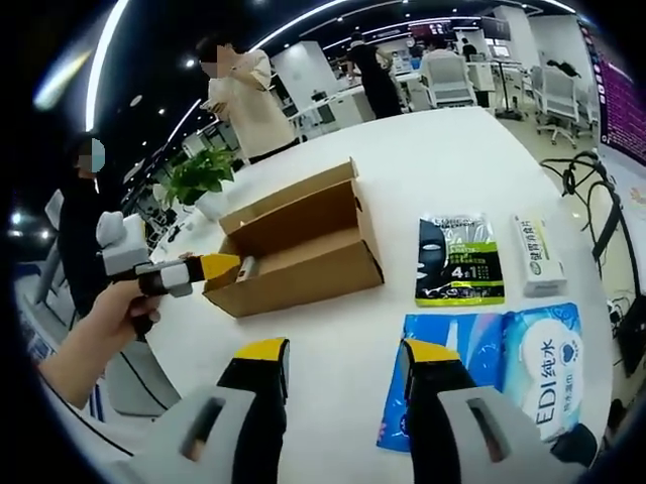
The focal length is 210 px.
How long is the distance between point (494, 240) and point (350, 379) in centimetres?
26.9

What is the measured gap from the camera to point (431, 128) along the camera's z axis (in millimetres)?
587

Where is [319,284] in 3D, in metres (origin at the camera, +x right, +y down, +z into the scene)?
(-0.028, 0.051, 0.280)

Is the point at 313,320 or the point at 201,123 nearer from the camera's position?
the point at 313,320

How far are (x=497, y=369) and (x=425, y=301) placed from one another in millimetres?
132

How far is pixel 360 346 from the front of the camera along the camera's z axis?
0.789 feet

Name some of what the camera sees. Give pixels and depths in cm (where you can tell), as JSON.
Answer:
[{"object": "small white packet", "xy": [537, 255]}, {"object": "black-and-green face-mask pack", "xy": [458, 261], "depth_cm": 25.4}]

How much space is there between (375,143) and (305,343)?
0.633 m

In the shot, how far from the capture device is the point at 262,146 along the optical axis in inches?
44.75

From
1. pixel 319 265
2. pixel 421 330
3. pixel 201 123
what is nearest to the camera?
pixel 421 330

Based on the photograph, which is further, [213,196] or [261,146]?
[261,146]

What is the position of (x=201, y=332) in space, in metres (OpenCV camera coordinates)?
(-0.311, 0.191, 0.373)

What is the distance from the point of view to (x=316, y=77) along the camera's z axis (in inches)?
162.02

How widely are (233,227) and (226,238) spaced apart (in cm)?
4.6

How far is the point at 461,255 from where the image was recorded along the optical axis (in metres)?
0.258

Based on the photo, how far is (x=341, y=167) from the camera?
466mm

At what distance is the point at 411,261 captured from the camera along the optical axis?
0.294m

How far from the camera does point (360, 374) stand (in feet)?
0.703
